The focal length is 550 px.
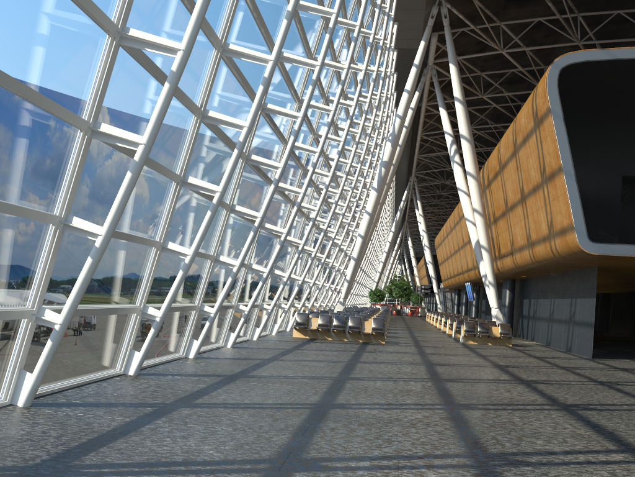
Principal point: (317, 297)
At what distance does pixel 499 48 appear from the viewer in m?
29.3

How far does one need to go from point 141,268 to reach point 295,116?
4.90 metres

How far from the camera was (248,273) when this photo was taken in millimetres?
14885

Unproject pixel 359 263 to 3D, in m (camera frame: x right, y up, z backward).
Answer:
(2.15, 1.76, -28.13)

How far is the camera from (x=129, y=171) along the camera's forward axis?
6.15 m

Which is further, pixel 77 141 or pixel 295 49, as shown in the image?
pixel 295 49

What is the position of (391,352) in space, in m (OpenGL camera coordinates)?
(2.14, -1.57, -15.79)

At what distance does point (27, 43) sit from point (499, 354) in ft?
51.0

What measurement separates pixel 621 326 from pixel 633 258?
30473 millimetres

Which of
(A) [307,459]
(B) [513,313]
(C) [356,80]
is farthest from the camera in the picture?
(B) [513,313]

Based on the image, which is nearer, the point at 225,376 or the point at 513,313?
the point at 225,376

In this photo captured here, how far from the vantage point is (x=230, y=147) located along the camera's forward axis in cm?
1072

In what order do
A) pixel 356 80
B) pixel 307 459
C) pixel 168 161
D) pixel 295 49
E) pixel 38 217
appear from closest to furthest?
1. pixel 307 459
2. pixel 38 217
3. pixel 168 161
4. pixel 295 49
5. pixel 356 80

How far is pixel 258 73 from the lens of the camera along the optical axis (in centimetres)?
1093

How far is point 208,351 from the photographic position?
1308 centimetres

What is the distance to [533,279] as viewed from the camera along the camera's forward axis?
26.2m

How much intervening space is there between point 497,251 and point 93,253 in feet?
71.3

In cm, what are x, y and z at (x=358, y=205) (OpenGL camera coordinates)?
(254, 579, -3423)

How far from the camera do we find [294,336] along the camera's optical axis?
19.4 metres

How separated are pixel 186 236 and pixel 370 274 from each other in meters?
47.6

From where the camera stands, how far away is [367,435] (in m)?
5.99

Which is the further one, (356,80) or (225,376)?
(356,80)

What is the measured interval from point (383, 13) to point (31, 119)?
65.2 ft
